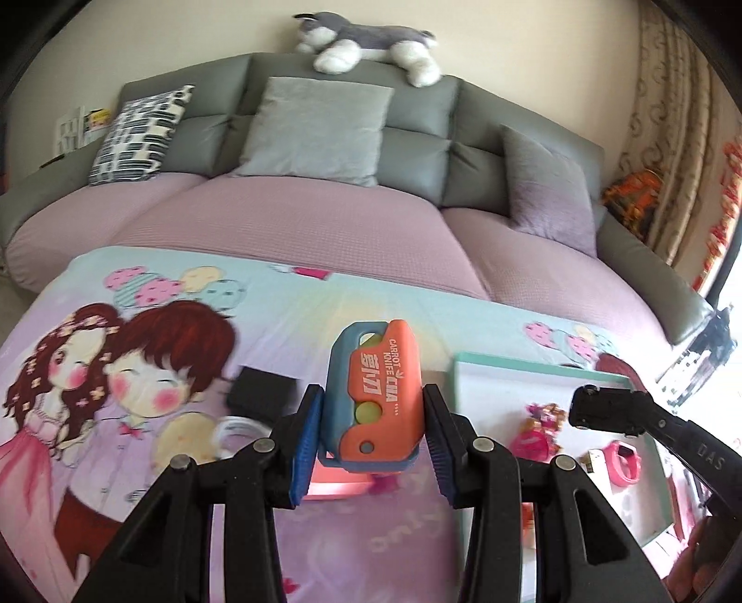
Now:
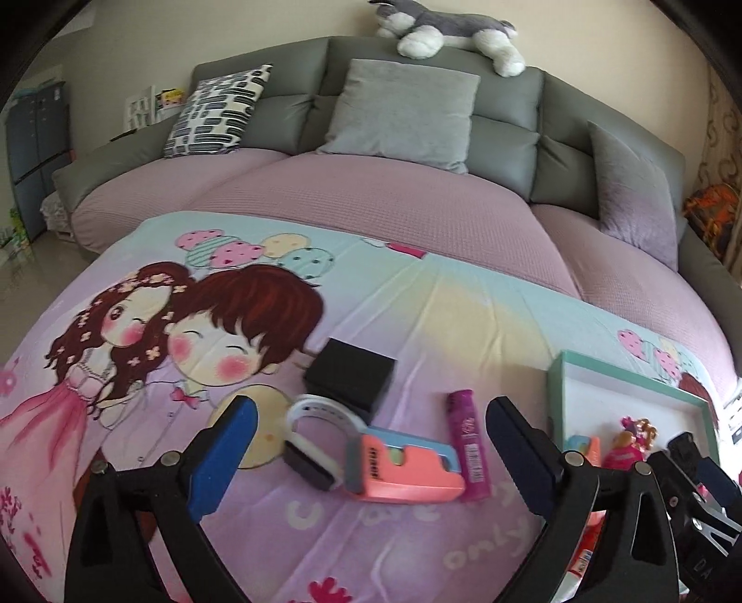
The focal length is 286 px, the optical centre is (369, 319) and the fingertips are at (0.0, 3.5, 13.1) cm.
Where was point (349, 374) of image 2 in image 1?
[262, 395]
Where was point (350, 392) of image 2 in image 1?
[264, 411]
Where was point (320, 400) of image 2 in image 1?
[240, 420]
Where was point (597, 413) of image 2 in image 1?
[501, 404]
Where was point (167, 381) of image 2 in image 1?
[113, 417]
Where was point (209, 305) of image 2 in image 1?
[140, 343]
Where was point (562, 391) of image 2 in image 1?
[456, 390]
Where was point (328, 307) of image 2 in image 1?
[242, 336]
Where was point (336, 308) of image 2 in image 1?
[249, 336]
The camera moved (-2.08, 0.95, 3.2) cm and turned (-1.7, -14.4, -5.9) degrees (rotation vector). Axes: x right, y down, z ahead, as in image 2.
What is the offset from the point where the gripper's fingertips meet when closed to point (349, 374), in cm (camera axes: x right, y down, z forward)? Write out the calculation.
Match in image 1: (262, 395)
Lens distortion: too large to triangulate
Depth by eye ≈ 17.5 cm
Right of the camera = (x - centre x) × depth / focal length = (349 - 369) × 17.5 / 286 = -1.2 cm
Down from the camera = (y - centre y) × depth / focal length = (374 - 319) × 17.5 / 286 = 3.4 cm
Offset = (right, down, depth) - fingertips = (-1.2, 3.4, 17.5) - (0.0, 3.5, 13.1) = (-1.2, -0.1, 4.4) cm
Is that point where the fingertips would close? no
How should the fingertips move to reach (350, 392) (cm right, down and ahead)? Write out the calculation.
Match in image 1: (264, 411)
Lens distortion: too large to triangulate
Depth by eye ≈ 16.7 cm
Right of the camera ≈ -1.2 cm
Down from the camera ≈ 4.4 cm
Offset = (right, down, depth) - fingertips = (-1.2, 4.4, 16.7) - (0.0, 3.5, 13.1) = (-1.2, 0.9, 3.6) cm
Is that point where the fingertips would close? no
